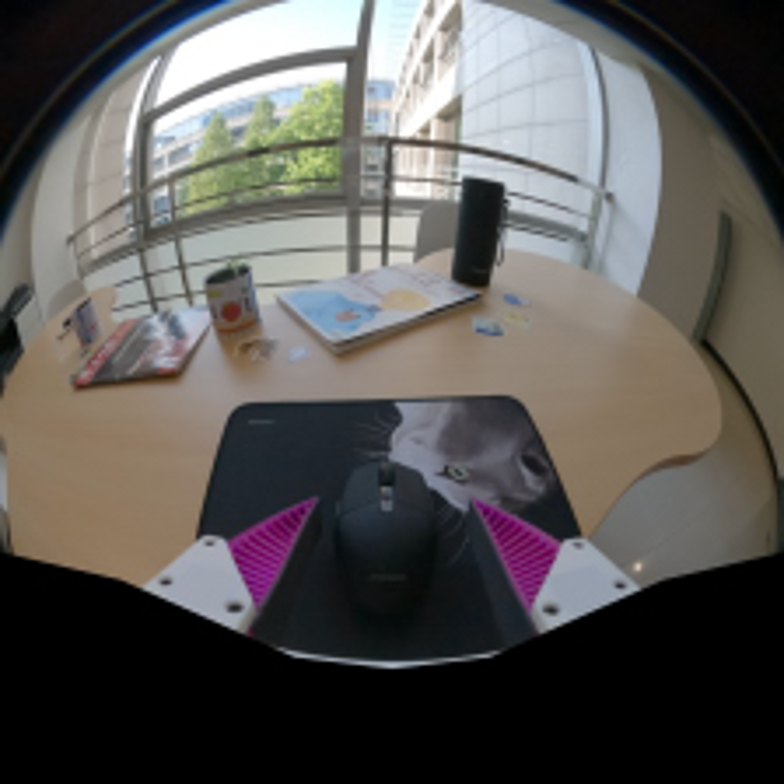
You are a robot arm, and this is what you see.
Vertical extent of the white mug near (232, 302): 8.1 centimetres
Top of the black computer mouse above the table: 4.3 centimetres
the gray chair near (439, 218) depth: 110.2 centimetres
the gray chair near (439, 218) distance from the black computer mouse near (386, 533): 124.1 centimetres
